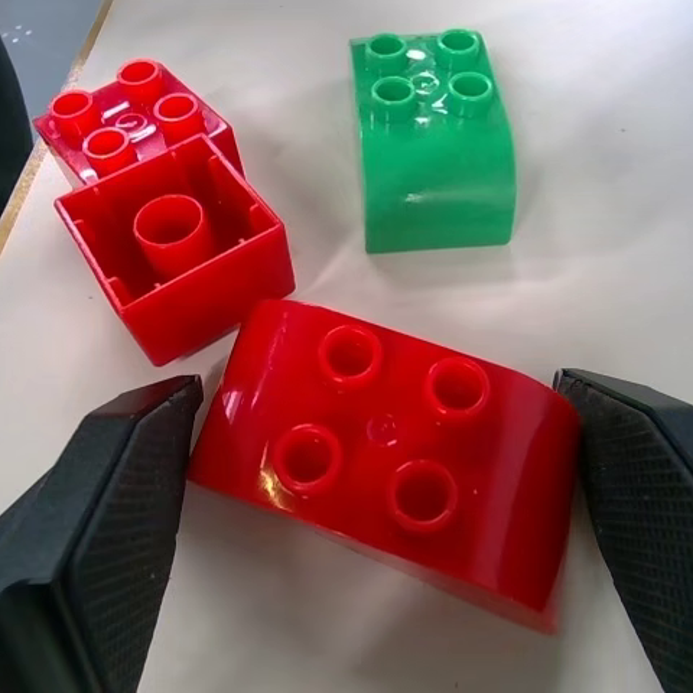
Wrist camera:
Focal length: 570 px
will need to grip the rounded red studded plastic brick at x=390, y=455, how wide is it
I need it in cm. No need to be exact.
3 centimetres or so.
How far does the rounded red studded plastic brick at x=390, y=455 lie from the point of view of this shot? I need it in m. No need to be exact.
0.08 metres or so.
